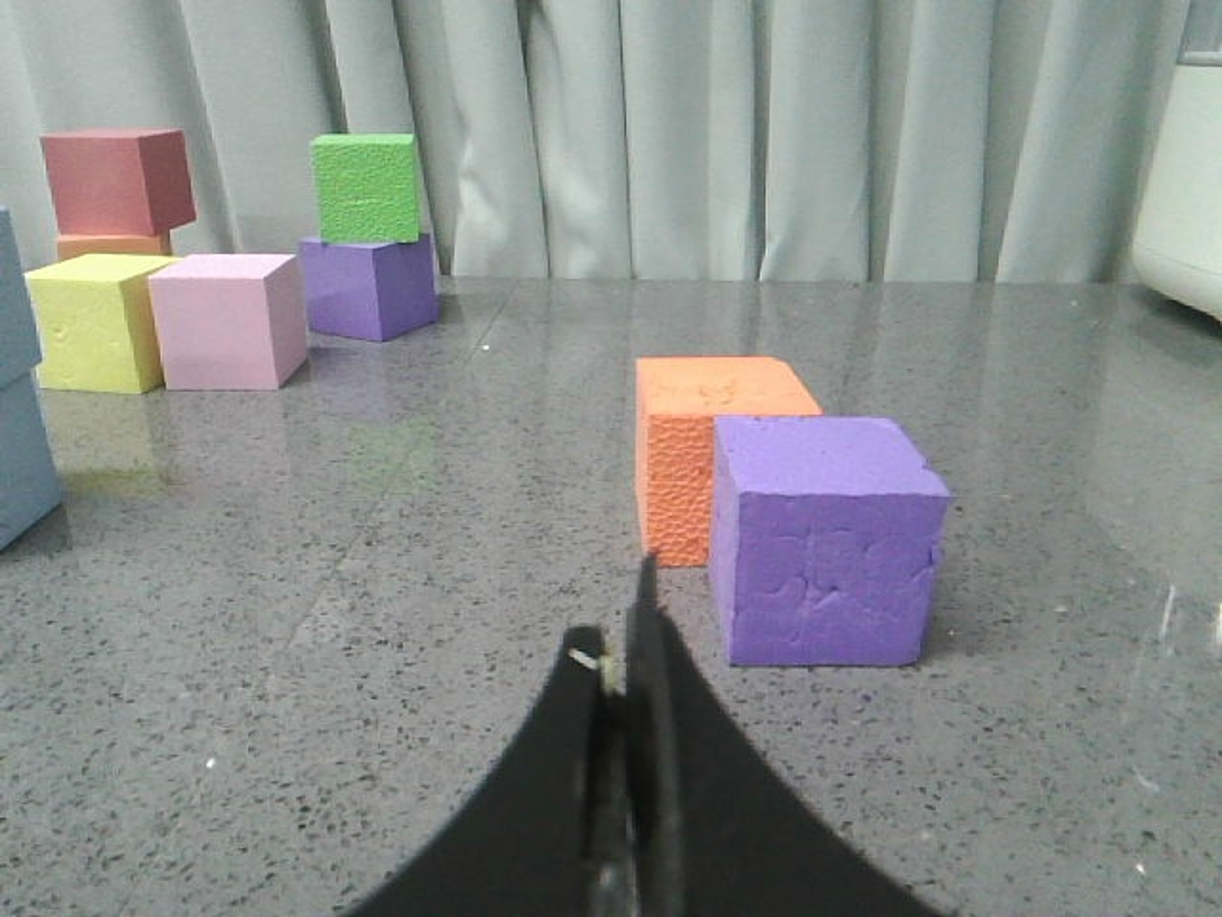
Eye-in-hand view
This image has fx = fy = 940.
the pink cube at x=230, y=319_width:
0.080 m
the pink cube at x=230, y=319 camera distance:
0.498 m
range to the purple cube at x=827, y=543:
0.268 m
